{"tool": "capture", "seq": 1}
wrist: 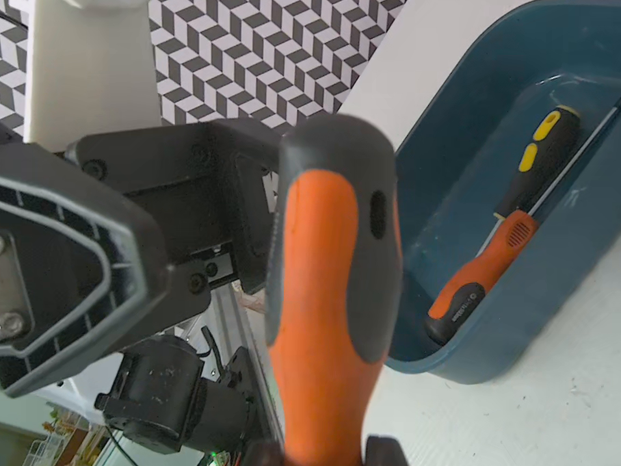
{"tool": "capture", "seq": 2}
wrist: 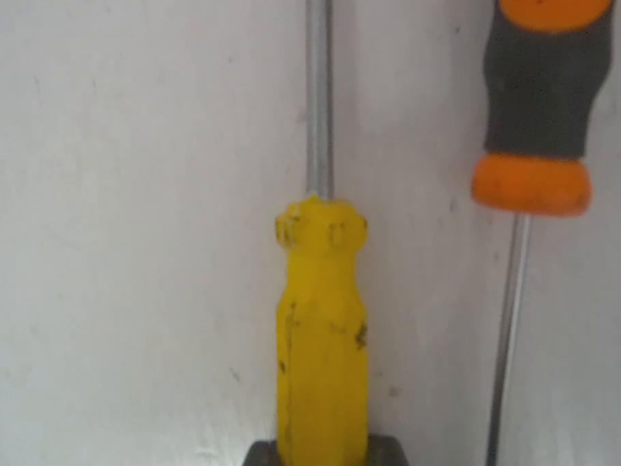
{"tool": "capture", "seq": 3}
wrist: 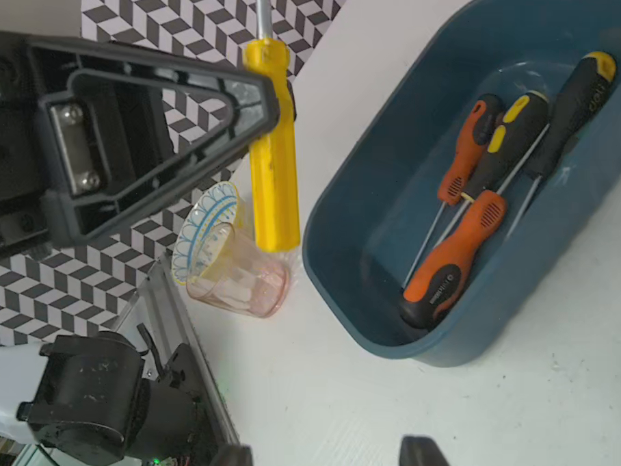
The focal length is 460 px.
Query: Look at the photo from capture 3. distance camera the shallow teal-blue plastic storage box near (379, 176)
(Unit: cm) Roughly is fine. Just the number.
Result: 37
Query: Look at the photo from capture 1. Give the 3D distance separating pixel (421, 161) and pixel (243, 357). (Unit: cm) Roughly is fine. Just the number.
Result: 28
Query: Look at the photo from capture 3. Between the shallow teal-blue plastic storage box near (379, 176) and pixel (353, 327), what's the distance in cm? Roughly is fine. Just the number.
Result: 14
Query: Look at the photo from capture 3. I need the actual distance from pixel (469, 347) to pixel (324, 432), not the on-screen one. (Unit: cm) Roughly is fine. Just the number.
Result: 13
